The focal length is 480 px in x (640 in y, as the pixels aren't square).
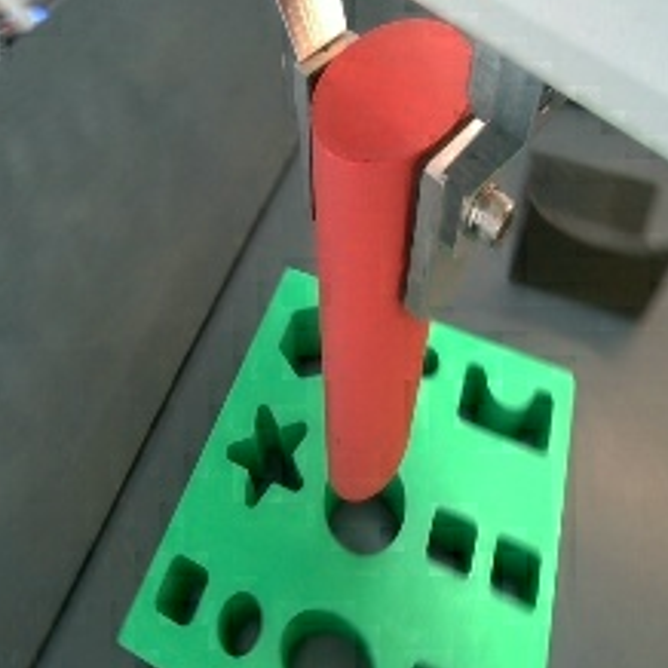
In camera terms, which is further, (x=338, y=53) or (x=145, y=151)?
(x=145, y=151)

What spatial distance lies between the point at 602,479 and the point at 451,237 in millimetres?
313

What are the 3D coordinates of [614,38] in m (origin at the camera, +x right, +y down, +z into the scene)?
(0.037, -0.029, 0.062)

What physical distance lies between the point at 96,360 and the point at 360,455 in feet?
0.823

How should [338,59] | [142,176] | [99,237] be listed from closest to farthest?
1. [338,59]
2. [99,237]
3. [142,176]

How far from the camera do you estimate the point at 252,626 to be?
310 millimetres

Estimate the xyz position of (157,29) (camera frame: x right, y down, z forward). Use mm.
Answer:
(-158, -205, 431)

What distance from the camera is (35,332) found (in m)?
0.337

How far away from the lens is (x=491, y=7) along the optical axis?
0.231ft

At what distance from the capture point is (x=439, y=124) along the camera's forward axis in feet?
0.375

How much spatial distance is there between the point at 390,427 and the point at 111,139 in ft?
1.054

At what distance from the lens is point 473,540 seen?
0.301m

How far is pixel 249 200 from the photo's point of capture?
0.488 m

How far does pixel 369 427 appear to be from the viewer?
7.29 inches

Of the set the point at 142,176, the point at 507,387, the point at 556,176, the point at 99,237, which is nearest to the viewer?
the point at 507,387

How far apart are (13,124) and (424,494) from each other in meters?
0.345

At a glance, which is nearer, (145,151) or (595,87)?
(595,87)

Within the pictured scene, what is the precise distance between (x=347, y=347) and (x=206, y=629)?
0.189 meters

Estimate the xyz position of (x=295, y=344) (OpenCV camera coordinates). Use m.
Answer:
(-0.031, 0.007, 0.392)

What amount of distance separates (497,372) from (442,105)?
0.820ft

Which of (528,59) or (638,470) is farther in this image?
(638,470)

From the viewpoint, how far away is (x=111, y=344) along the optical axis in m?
0.372

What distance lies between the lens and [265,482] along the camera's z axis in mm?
363
